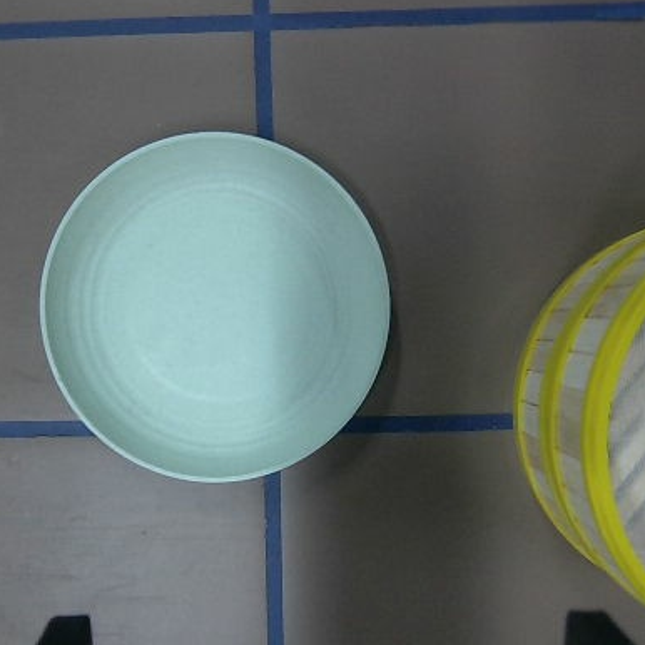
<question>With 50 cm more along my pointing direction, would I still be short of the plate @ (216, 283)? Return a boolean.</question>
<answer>False</answer>
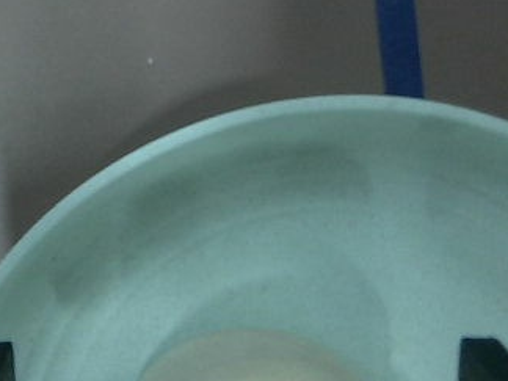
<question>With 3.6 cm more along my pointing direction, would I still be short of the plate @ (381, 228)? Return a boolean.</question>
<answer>False</answer>
